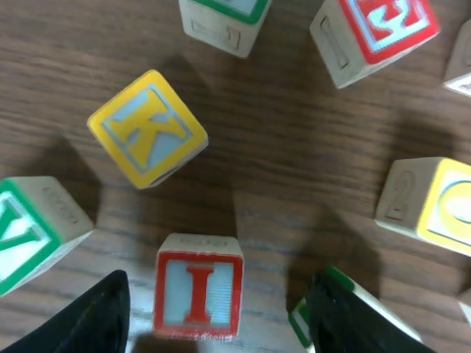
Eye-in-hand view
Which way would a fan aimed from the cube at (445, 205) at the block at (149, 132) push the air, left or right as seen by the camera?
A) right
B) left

B

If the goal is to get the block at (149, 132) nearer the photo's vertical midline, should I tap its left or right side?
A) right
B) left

B

